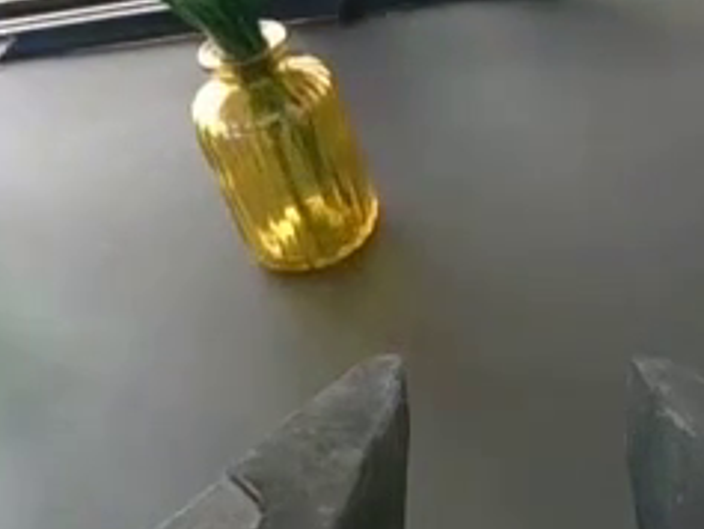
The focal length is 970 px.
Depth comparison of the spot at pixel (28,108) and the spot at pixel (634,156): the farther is the spot at pixel (28,108).
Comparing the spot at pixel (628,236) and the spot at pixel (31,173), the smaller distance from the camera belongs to the spot at pixel (628,236).
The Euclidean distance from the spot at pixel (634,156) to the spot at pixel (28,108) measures 39.3 centimetres.
